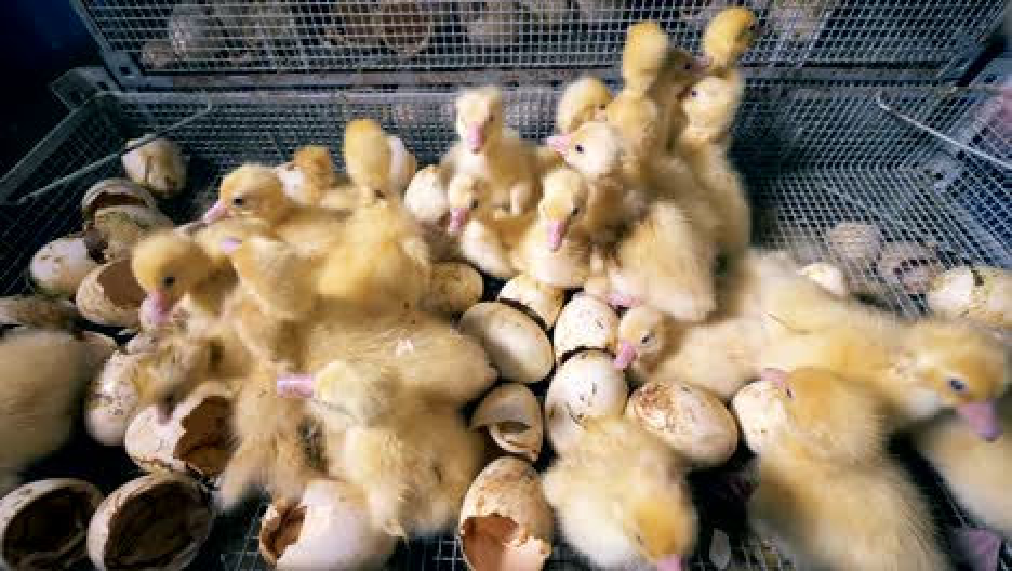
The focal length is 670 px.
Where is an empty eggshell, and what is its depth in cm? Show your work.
Position in the image: (686, 420)
Edge pixels: (634, 392), (734, 448)
Apparent size = sqrt((734 - 634)^2 + (448 - 392)^2) = 115 px
Physical size ≈ 6.2 cm
Distance = focal length * physical size / apparent size = 670 * 6.2 / 115 = 36.1 cm
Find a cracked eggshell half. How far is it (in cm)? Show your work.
Position in the image: (184, 433)
Edge pixels: (130, 455), (230, 416)
Apparent size = sqrt((230 - 130)^2 + (455 - 416)^2) = 107 px
Physical size ≈ 5.9 cm
Distance = focal length * physical size / apparent size = 670 * 5.9 / 107 = 36.9 cm
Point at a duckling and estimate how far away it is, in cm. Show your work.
Position in the image: (394, 446)
Edge pixels: (321, 370), (457, 518)
Apparent size = sqrt((457 - 321)^2 + (518 - 370)^2) = 201 px
Physical size ≈ 9.9 cm
Distance = focal length * physical size / apparent size = 670 * 9.9 / 201 = 33.0 cm
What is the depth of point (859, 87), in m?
0.525
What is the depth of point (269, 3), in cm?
51.6
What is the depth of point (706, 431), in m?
0.360
